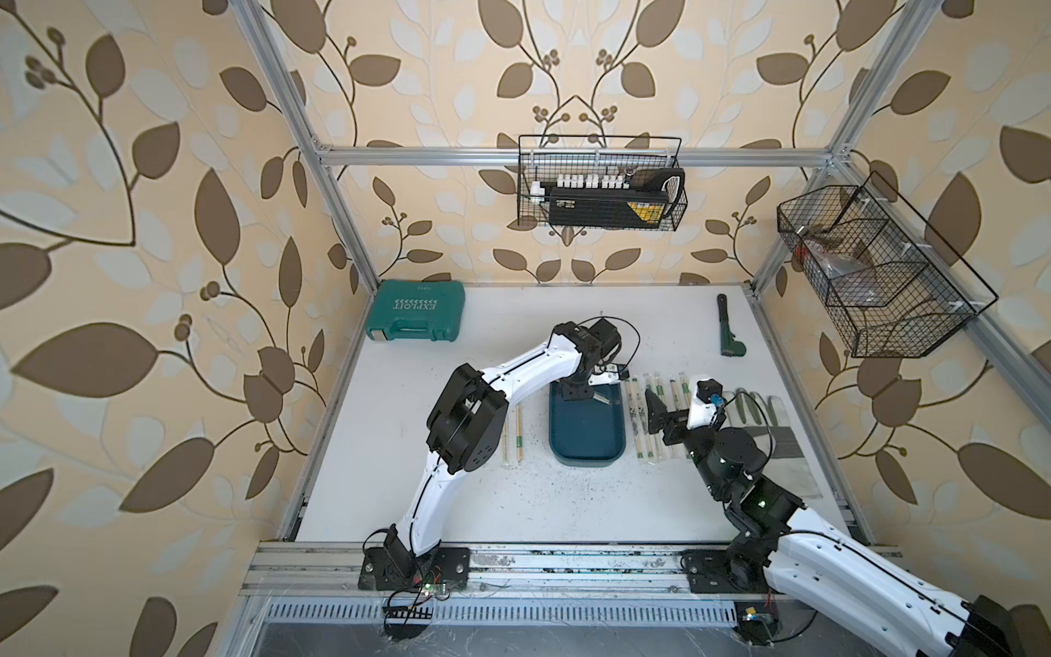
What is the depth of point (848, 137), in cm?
87.6
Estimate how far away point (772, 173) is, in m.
0.98
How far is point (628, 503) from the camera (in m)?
0.84
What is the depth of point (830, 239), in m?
0.88
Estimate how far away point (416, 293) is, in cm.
115.3
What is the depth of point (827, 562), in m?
0.52
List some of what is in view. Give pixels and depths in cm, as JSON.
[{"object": "plastic bag in basket", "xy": [834, 263], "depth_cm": 74.6}, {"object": "black power supply box", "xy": [570, 207], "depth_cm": 85.0}, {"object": "green plastic tool case", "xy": [431, 310], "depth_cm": 111.0}]
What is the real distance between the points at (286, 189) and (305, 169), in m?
0.10
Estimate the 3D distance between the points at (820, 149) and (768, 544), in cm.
85.6
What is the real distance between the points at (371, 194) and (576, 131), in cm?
53.6
